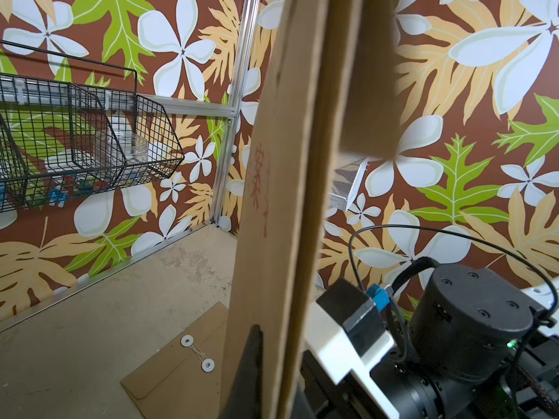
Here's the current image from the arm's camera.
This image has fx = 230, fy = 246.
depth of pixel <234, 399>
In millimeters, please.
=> The camera sees pixel <234, 399> at a depth of 62 millimeters.
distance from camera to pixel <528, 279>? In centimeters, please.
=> The camera sees pixel <528, 279> at a depth of 56.6 centimeters.
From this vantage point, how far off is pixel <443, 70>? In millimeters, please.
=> Pixel <443, 70> appears at a camera distance of 528 millimeters.
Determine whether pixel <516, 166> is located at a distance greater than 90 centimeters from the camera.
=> no
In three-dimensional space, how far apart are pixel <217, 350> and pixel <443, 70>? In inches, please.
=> The distance from pixel <217, 350> to pixel <443, 70> is 29.1 inches.
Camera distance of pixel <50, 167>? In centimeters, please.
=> The distance from the camera to pixel <50, 167> is 39.6 centimeters.
